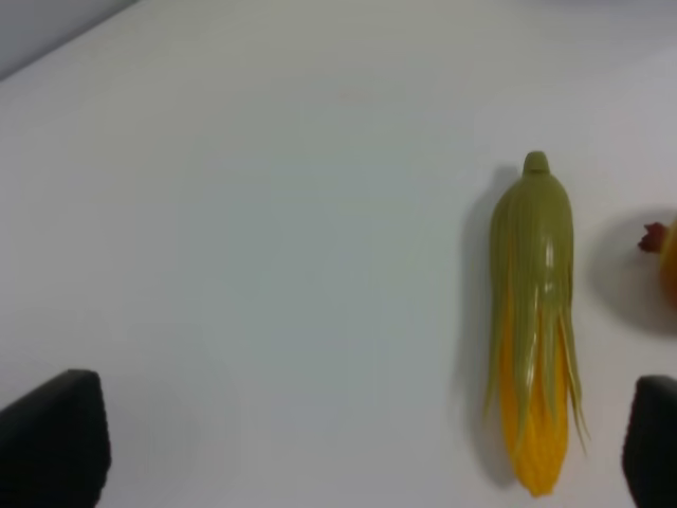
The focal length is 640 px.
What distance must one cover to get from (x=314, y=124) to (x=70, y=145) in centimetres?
19.7

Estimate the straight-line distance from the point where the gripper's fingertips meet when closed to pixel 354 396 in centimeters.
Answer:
31.6

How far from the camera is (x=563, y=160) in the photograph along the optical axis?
43.1cm

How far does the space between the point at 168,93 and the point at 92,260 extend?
13.9 centimetres

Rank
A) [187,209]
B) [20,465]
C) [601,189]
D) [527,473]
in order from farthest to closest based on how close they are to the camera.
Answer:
[187,209]
[601,189]
[527,473]
[20,465]

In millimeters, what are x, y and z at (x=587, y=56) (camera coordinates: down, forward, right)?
(-136, 437, 164)

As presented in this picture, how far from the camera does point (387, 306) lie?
1.432 feet

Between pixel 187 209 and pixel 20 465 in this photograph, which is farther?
pixel 187 209

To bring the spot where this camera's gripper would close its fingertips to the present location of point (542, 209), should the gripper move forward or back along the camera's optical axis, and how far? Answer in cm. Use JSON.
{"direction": "forward", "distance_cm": 25.7}

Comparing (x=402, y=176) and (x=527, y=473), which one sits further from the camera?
(x=402, y=176)

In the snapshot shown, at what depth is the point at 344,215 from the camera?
44.8cm

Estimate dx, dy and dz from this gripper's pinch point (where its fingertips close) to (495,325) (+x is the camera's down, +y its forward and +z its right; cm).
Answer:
(1.2, 27.6, 9.1)

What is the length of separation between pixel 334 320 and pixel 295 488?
0.375 feet

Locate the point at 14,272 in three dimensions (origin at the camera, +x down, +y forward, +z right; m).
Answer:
(0.011, 0.490, -0.250)

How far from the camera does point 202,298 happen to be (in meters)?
0.456

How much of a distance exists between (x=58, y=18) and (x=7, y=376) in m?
0.281

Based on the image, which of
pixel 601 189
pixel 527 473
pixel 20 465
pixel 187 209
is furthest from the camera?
pixel 187 209

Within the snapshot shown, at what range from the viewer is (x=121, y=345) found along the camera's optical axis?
460mm

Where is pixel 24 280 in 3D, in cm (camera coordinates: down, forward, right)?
(1.7, 48.6, -24.0)

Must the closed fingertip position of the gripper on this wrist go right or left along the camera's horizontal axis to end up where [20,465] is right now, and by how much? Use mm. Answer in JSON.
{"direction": "left", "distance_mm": 50}

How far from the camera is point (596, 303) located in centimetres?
42.0

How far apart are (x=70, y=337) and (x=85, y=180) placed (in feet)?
0.391

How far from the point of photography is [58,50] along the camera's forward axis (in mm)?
535

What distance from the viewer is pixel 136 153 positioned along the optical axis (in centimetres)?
48.9

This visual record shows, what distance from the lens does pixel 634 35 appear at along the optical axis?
434 mm

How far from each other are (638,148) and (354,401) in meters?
0.251

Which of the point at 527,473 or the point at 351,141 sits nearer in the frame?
the point at 527,473
